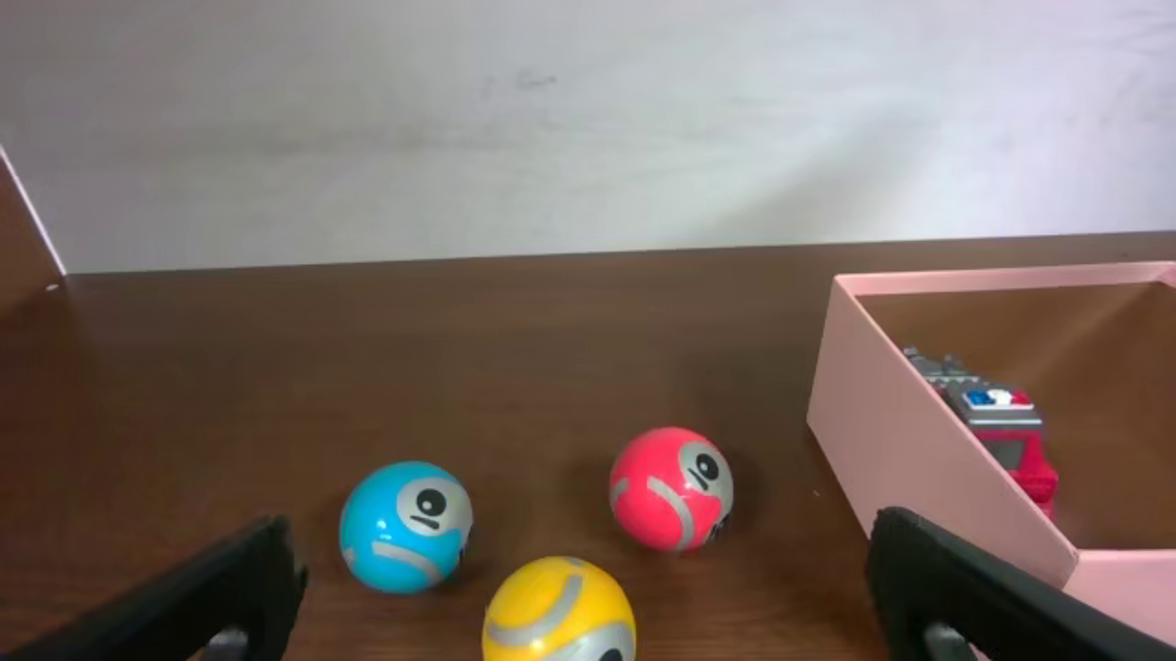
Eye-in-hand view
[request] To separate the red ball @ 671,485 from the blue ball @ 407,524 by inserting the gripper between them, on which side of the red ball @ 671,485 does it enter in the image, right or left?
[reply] Left
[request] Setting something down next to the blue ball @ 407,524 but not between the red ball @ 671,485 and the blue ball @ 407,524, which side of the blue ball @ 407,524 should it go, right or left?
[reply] Left
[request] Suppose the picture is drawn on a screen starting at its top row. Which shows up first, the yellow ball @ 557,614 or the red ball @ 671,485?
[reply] The red ball
